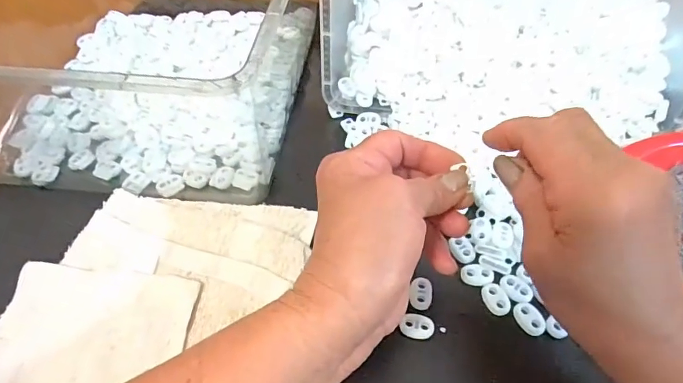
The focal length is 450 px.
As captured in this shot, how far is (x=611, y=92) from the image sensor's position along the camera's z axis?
1.245ft

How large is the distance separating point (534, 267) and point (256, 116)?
10.85 inches

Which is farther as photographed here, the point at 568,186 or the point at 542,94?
the point at 542,94

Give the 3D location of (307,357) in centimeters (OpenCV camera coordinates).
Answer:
(-1.5, 7.4, 20.2)

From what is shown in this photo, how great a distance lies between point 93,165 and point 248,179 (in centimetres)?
13.6

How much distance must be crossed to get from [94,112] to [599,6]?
0.463m

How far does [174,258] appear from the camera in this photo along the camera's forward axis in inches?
12.68

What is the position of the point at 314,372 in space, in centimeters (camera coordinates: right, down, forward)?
(-1.2, 8.3, 20.8)

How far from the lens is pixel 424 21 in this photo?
40.5 cm

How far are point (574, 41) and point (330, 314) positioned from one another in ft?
1.084

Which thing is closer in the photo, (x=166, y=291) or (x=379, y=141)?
(x=379, y=141)

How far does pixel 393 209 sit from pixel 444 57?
23.3 cm

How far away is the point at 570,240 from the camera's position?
7.75 inches

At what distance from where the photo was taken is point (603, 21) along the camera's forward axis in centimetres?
39.1

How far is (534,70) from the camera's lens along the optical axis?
0.386 metres

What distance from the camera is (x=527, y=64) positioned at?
0.388 m

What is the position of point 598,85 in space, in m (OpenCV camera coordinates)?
(0.216, -0.089, 0.381)

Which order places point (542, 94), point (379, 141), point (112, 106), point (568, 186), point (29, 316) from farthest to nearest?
point (112, 106) → point (542, 94) → point (29, 316) → point (379, 141) → point (568, 186)

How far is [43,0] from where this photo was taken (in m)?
0.714

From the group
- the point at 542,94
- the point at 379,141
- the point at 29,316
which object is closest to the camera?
the point at 379,141

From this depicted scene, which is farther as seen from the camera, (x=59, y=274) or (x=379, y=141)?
(x=59, y=274)

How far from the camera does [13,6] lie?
69.5 cm

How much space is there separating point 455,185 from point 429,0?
228 millimetres
